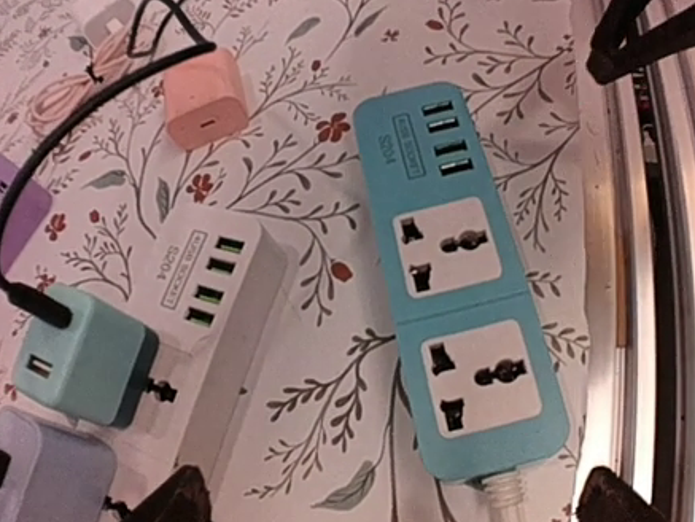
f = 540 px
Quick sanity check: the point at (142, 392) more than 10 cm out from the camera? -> yep
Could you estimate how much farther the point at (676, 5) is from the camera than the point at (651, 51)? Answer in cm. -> by 8.3 cm
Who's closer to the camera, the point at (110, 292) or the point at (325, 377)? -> Looks like the point at (325, 377).
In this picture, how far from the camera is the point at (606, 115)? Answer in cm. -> The point at (606, 115) sits about 24.6 cm away.
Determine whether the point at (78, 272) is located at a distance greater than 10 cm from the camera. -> yep
